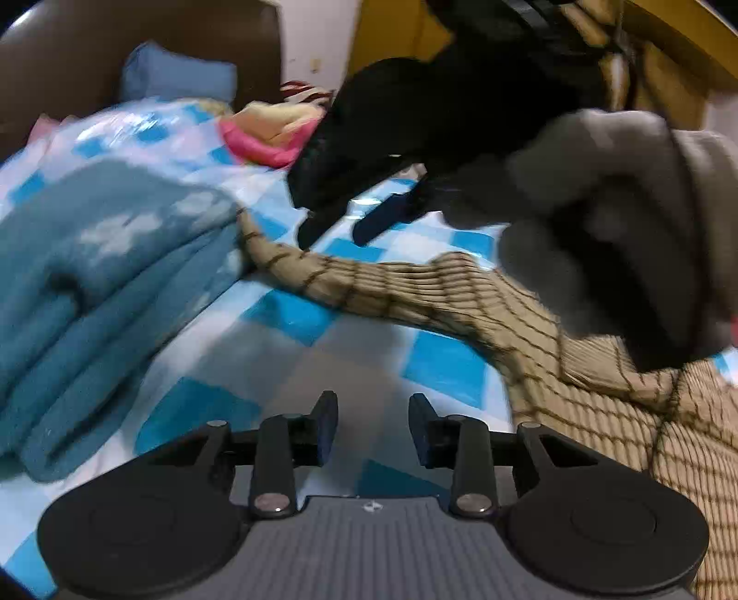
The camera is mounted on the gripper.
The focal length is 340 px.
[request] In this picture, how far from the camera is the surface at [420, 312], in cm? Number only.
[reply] 25.0
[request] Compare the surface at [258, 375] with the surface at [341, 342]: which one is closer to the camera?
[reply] surface at [258, 375]
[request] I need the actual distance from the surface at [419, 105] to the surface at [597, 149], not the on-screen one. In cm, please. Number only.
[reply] 6.4
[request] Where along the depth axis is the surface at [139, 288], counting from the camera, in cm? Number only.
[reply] 16.5
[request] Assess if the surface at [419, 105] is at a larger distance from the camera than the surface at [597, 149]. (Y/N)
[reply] Y.
